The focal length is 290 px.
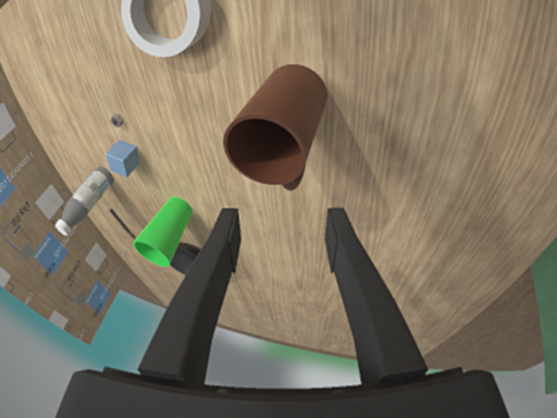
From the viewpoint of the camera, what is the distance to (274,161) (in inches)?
10.24

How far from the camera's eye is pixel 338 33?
22.8 centimetres

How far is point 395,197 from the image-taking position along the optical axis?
13.99 inches

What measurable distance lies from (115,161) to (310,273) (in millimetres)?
417

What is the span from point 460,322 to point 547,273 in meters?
0.74

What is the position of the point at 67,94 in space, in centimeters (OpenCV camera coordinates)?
(-36.5, -19.9, 37.2)

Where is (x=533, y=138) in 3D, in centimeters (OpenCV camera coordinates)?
(28.8, -7.9, 22.4)

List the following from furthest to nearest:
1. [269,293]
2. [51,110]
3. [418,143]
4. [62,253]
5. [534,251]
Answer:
[62,253], [269,293], [51,110], [534,251], [418,143]

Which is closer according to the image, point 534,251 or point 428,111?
point 428,111

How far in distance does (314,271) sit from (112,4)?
0.56 meters

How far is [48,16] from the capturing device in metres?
0.26

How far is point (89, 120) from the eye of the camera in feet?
1.33

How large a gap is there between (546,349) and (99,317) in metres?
1.95

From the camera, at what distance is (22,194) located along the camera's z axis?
679mm

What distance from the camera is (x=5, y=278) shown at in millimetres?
623

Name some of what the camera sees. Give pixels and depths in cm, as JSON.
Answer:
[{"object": "mug", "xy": [271, 142], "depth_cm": 27.8}, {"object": "nut", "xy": [116, 120], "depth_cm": 37.6}, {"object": "cube", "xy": [123, 158], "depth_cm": 40.1}, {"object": "pencil", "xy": [122, 223], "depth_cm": 64.6}, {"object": "bottle", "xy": [85, 199], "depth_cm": 45.1}, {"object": "cup", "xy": [164, 232], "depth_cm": 44.2}]

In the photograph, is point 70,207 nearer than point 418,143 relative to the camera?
No

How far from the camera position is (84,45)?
29.4cm
